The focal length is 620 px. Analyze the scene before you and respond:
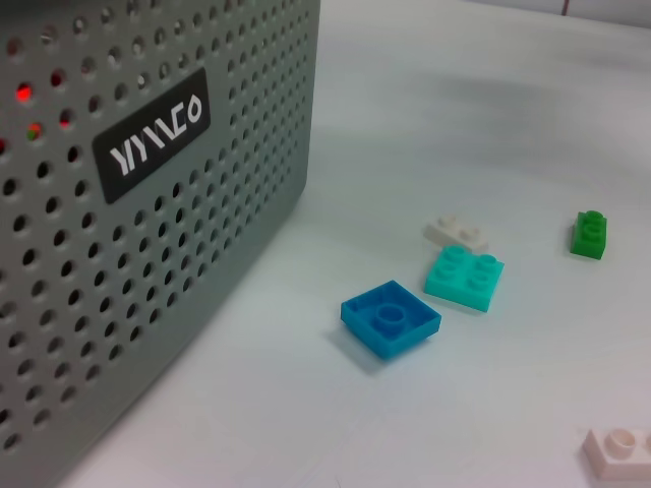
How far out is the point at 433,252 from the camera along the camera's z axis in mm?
334

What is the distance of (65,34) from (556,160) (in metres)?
0.367

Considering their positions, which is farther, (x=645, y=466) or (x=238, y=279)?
(x=238, y=279)

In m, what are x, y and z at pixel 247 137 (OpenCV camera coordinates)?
(-0.029, -0.046, 0.256)

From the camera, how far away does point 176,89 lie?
19.6 cm

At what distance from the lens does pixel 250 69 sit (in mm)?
242

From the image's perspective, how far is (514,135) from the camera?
18.44 inches

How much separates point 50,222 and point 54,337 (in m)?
0.035

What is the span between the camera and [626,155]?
0.449 m

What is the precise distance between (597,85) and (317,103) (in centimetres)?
26.5

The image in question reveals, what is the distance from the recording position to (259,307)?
289mm

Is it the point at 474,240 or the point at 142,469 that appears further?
the point at 474,240

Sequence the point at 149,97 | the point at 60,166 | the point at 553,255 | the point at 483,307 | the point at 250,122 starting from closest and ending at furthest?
1. the point at 60,166
2. the point at 149,97
3. the point at 250,122
4. the point at 483,307
5. the point at 553,255

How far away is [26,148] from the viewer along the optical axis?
149mm

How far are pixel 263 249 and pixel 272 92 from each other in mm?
87

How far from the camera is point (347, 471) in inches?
8.65

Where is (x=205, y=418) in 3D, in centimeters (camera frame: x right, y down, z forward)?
(-4.3, 6.5, 23.5)

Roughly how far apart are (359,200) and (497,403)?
16.3 cm

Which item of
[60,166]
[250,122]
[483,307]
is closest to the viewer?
[60,166]

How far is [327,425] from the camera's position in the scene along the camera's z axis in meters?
0.235

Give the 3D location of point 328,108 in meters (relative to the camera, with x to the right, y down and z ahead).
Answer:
(0.007, -0.111, 0.493)

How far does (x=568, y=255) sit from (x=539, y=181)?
8.5 cm

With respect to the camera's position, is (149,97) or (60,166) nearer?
(60,166)
